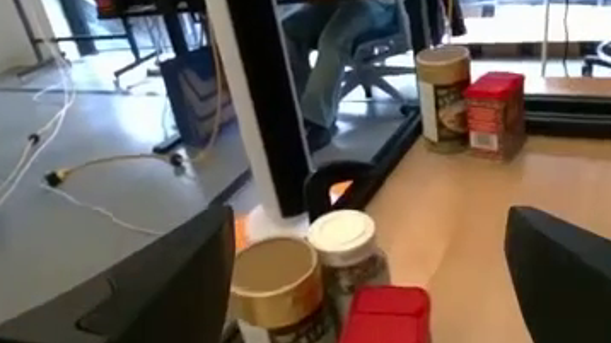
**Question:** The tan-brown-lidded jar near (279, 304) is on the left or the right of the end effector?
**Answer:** left

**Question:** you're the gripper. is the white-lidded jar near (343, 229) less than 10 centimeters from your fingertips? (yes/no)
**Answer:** no

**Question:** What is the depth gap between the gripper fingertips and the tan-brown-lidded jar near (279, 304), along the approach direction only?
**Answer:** 16.9 centimeters

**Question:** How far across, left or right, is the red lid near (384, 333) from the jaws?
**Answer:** right 3.2 centimeters

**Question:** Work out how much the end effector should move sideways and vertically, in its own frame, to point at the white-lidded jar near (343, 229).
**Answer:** right 1.2 centimeters and down 12.3 centimeters

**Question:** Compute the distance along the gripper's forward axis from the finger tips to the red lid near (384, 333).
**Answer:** 15.9 centimeters

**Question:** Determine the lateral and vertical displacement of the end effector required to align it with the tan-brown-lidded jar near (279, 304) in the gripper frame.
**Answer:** left 2.8 centimeters and down 14.1 centimeters

